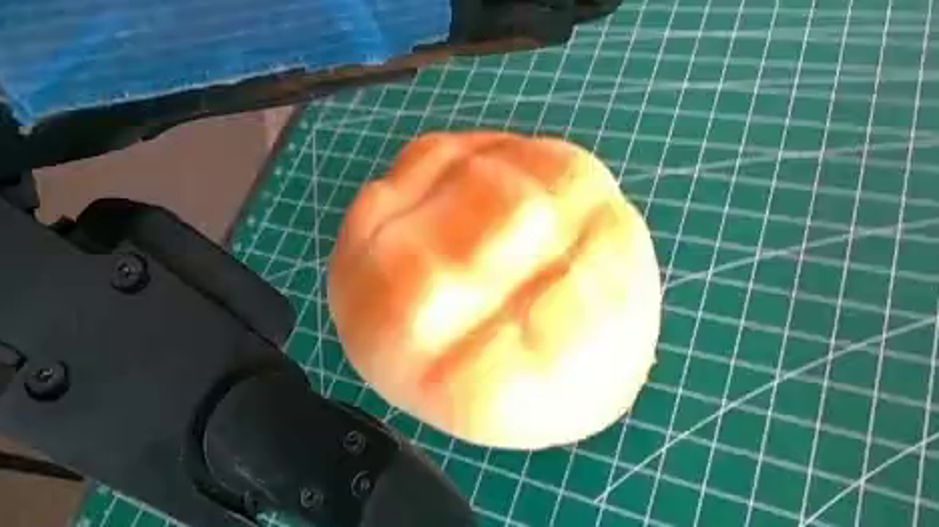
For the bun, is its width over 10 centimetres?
No.

